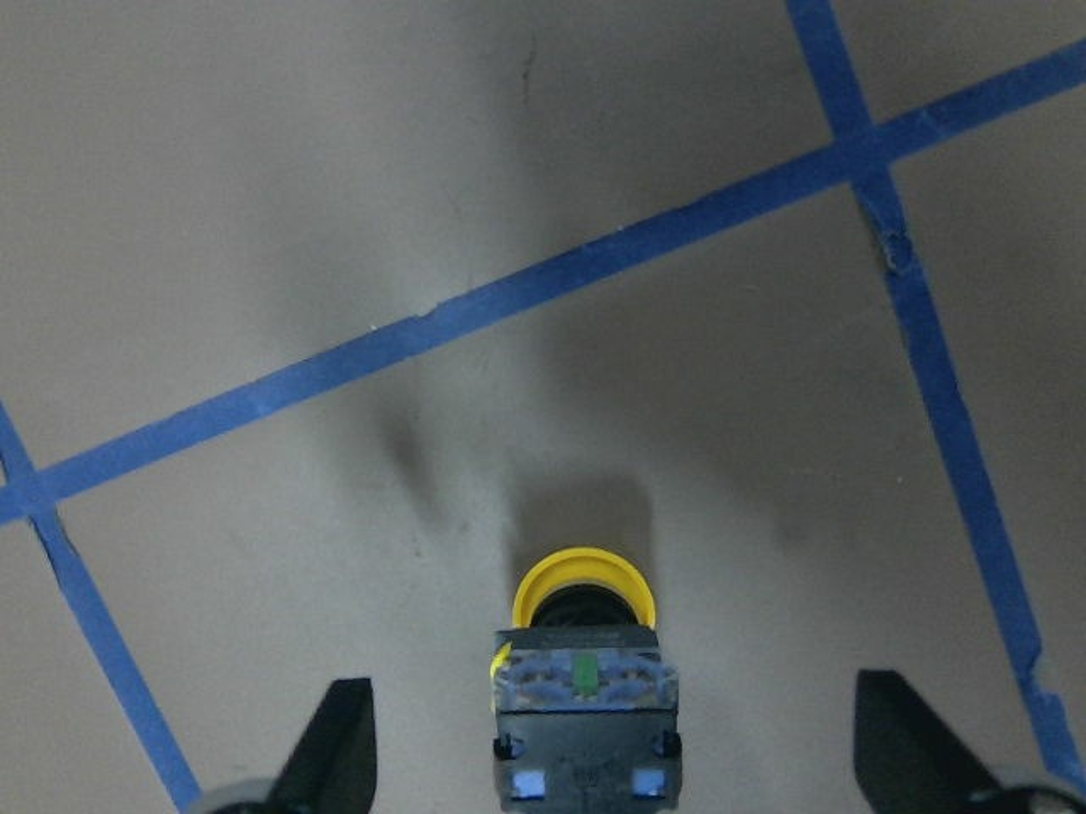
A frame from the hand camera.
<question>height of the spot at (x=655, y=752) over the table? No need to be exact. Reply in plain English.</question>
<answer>It's 0.07 meters up.</answer>
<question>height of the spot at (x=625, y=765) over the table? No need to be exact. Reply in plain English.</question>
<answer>Its height is 0.07 meters.</answer>
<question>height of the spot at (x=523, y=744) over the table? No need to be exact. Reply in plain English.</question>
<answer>Its height is 0.07 meters.</answer>
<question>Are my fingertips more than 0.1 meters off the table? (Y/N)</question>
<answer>N.</answer>
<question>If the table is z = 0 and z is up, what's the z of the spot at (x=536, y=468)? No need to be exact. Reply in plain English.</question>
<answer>Its height is 0.00 meters.</answer>
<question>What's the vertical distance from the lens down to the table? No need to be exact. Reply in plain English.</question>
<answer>The camera is at 0.21 meters.</answer>
